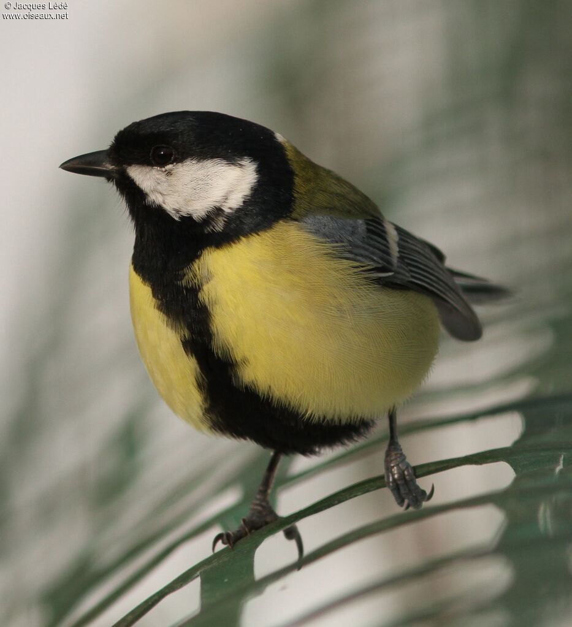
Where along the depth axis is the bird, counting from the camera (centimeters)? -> 20.3
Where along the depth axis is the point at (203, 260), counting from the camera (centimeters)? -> 20.8
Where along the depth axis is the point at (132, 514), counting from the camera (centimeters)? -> 22.5
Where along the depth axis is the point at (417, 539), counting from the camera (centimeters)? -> 25.7
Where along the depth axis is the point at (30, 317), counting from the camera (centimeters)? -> 27.4
